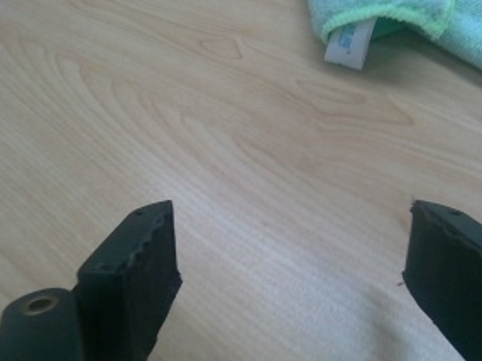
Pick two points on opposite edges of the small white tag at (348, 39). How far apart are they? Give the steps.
Actual size ~ 1.8 cm
Endpoints: (332, 35), (368, 45)
Size in pixels = sqrt((368 - 332)**2 + (45 - 35)**2) = 37 px
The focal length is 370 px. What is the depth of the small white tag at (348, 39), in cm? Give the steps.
Depth = focal length * actual size / size in pixels = 370 * 1.8 / 37 = 18.0 cm
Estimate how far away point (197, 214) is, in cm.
16.0
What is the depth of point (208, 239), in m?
0.153
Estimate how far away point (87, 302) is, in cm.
6.8
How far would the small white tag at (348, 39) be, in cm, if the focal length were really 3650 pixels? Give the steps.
Depth = focal length * actual size / size in pixels = 3650 * 1.8 / 37 = 177.6 cm
